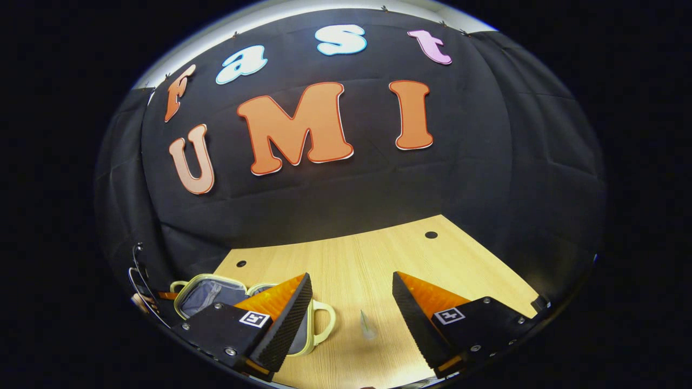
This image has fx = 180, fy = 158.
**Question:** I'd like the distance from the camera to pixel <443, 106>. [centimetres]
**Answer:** I'd estimate 50.9 cm.

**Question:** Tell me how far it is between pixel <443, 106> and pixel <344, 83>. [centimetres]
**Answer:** My estimate is 39.0 cm.

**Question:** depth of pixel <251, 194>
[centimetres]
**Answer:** The camera is 59.2 cm from pixel <251, 194>.

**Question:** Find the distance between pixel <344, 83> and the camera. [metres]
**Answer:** It's 0.446 m away.

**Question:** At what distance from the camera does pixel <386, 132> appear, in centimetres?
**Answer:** Estimated at 54.5 cm.

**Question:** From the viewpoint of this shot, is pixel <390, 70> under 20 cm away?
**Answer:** no

